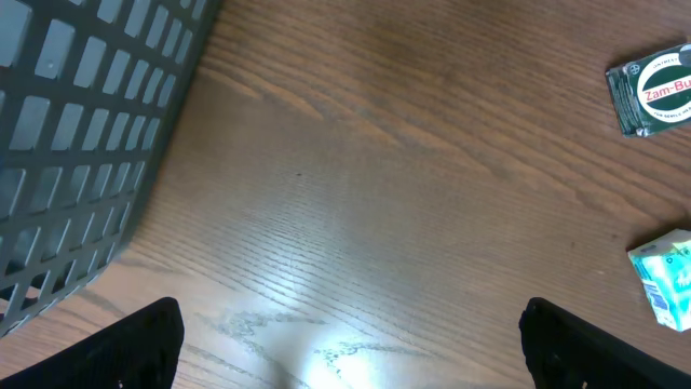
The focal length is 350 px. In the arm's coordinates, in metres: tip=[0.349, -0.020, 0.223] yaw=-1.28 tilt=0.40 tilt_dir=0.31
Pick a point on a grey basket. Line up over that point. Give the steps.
Grey basket: at (75, 141)
Going straight down, the gripper lands at: (350, 217)
Error right in the image ~ -0.150 m
Error up in the image ~ 0.056 m
Image right, in the arm's axes = (cos(yaw), sin(yaw)) = (cos(-1.28), sin(-1.28)) = (0.287, -0.958)
Image up, in the arm's axes = (-sin(yaw), cos(yaw)) = (0.958, 0.287)
Move = error right * image right + error up * image up = -0.150 * (0.287, -0.958) + 0.056 * (0.958, 0.287) = (0.011, 0.160) m
Target = tip + move = (0.349, -0.020) + (0.011, 0.160) = (0.360, 0.140) m
Distance to move = sqrt(0.011**2 + 0.160**2) = 0.160 m
Lined up before moving (within 0.02 m)? 0.160 >= 0.02, so no
